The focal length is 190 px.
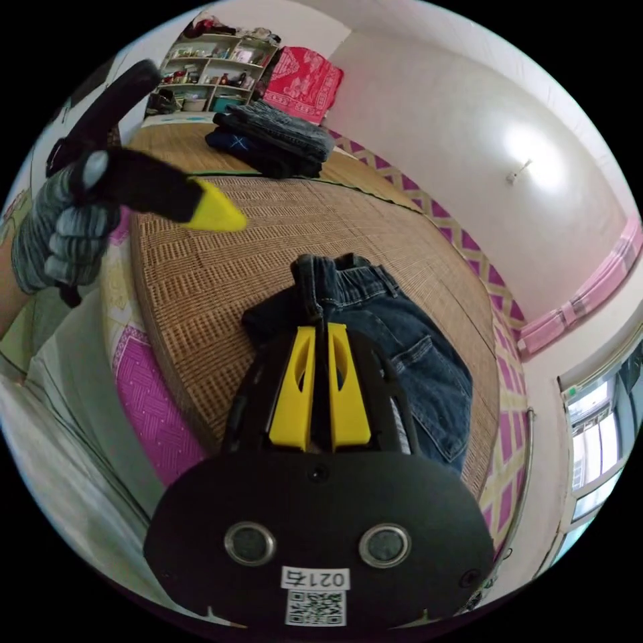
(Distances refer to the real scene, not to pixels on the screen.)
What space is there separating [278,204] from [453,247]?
1901mm

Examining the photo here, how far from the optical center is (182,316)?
182mm

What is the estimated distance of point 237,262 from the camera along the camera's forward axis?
0.822 feet

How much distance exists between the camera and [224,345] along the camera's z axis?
0.193 meters

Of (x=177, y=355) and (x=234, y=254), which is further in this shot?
(x=234, y=254)

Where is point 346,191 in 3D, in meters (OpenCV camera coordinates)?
(0.097, -0.545, 0.650)

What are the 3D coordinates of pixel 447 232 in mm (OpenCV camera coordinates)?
(1323, -988, 1592)

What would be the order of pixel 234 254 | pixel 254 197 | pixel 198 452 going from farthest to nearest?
pixel 254 197
pixel 234 254
pixel 198 452

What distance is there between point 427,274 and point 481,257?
1.586 m

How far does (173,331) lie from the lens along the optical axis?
0.556 feet

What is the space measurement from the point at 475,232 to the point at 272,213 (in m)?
2.087

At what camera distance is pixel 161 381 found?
0.147 meters

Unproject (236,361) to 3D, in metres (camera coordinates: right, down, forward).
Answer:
(-0.095, 0.038, 0.192)

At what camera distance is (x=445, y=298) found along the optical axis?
603 millimetres

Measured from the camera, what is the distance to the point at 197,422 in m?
0.147

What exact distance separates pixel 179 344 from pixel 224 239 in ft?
0.596

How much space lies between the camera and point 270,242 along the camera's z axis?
0.302 meters

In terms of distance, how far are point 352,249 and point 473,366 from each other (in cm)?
50.9

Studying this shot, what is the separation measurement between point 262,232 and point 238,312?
0.578ft

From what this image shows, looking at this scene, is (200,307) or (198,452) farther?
(200,307)

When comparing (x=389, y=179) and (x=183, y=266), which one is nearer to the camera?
(x=183, y=266)

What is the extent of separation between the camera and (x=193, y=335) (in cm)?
18.1

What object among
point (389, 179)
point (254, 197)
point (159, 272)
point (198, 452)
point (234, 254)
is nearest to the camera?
point (198, 452)
